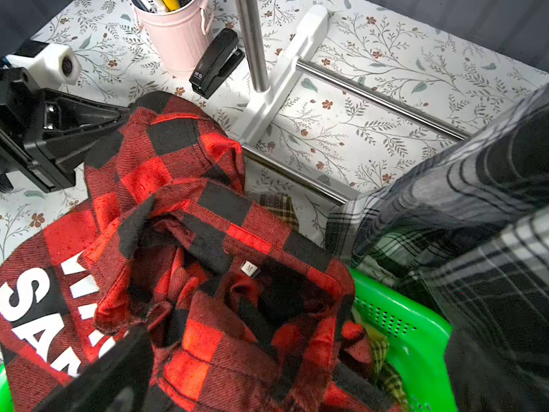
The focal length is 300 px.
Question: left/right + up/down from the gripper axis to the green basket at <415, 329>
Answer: The alignment correction needed for the green basket at <415, 329> in the gripper frame is 0.102 m right and 0.159 m down.

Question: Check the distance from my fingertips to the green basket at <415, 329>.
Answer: The Euclidean distance from the gripper fingertips to the green basket at <415, 329> is 0.229 m.

